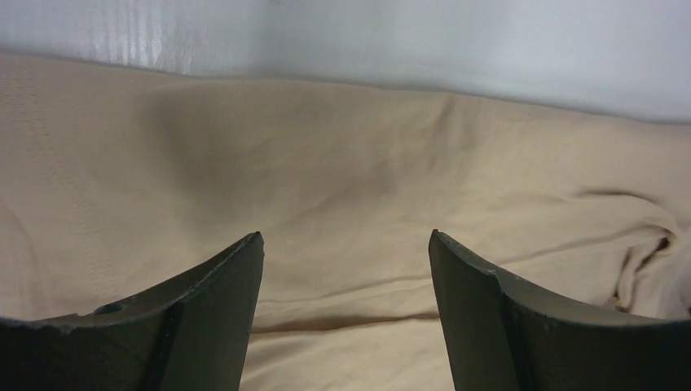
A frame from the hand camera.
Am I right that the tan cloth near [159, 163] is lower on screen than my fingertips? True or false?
False.
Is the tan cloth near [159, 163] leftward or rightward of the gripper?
Hmm, left.
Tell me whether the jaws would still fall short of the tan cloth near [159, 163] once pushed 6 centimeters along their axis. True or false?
false
